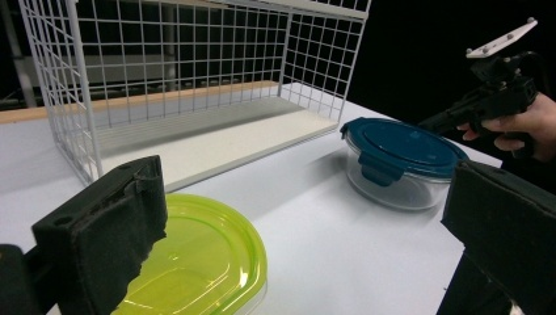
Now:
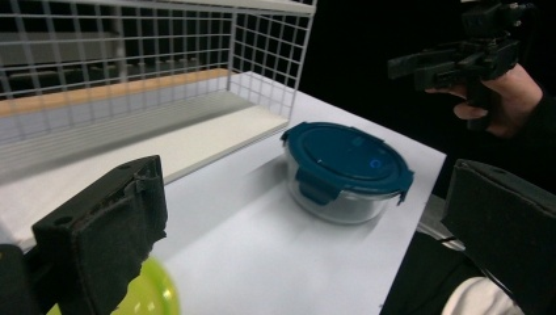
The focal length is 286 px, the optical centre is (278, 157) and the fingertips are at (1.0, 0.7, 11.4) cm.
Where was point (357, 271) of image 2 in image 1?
[419, 253]
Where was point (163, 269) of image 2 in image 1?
[232, 240]
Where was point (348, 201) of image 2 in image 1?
[410, 184]
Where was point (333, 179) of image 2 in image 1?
[396, 162]
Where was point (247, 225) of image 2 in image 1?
[309, 206]
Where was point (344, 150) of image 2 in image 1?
[403, 140]
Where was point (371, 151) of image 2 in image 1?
[429, 143]
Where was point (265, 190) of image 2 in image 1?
[325, 178]
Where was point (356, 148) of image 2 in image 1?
[414, 140]
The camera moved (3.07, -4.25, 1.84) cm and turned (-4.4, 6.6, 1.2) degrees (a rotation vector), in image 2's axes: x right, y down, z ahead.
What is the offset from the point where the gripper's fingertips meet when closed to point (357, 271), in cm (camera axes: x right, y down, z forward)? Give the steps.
Same point in image 1: (419, 253)
Lens distortion: small
With the camera's turn undone = (419, 253) rotated by (4.4, -6.6, -1.2) degrees = (379, 223)
Parallax in y = 223 - 271 = -48 px
Pixels from centre = 223 - 157 = 66 px
Depth = (focal length * move down - pixels from centre * move ahead) / parallax = (286 * (-4.25) - 66 * 1.84) / (-48) = (-1215.5 - 121.44) / (-48) = -1336.94 / (-48) = 27.9 cm
Right of the camera = (x - centre x) * depth / focal length = (357 - 278) * 27.9 / 286 = 7.7 cm
Down from the camera = (y - centre y) * depth / focal length = (271 - 157) * 27.9 / 286 = 11.1 cm
From the fingertips = (right, down, depth) - fingertips = (7.7, 11.1, 27.9) - (1.0, 0.7, 11.4) = (6.7, 10.4, 16.5) cm
Between the fingers? no
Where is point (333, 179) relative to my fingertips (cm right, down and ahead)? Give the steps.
Same point in image 1: (396, 162)
Lens distortion: small
With the camera's turn undone = (396, 162) rotated by (4.4, -6.6, -1.2) degrees = (359, 138)
Parallax in y = 138 - 179 = -41 px
Pixels from centre = 138 - 157 = -19 px
Depth = (focal length * move down - pixels from centre * move ahead) / parallax = (286 * (-4.25) - (-19) * 1.84) / (-41) = (-1215.5 - (-34.96)) / (-41) = -1180.54 / (-41) = 28.8 cm
Right of the camera = (x - centre x) * depth / focal length = (333 - 278) * 28.8 / 286 = 5.5 cm
Down from the camera = (y - centre y) * depth / focal length = (179 - 157) * 28.8 / 286 = 2.2 cm
From the fingertips = (right, down, depth) - fingertips = (5.5, 2.2, 28.8) - (1.0, 0.7, 11.4) = (4.5, 1.5, 17.4) cm
Between the fingers? no
